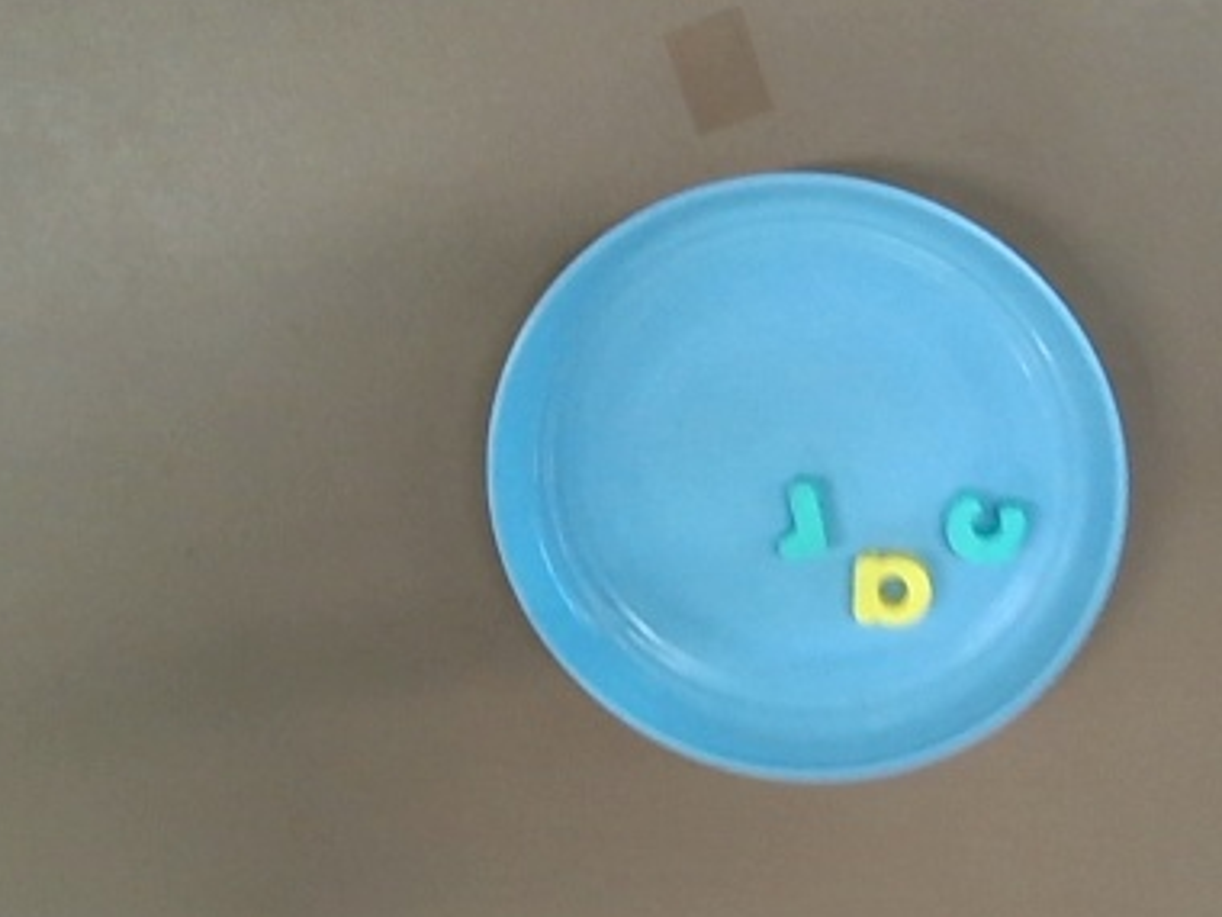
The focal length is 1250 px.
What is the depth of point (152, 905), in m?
0.513
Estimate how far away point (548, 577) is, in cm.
41.3
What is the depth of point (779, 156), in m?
0.369
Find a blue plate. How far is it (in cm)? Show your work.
Pixel: (808, 445)
Endpoints: (490, 477), (1127, 477)
Size in pixels = 1127 - 490 = 637 px
Physical size ≈ 19.6 cm
Depth = focal length × physical size / size in pixels = 1250 × 19.6 / 637 = 38.5 cm
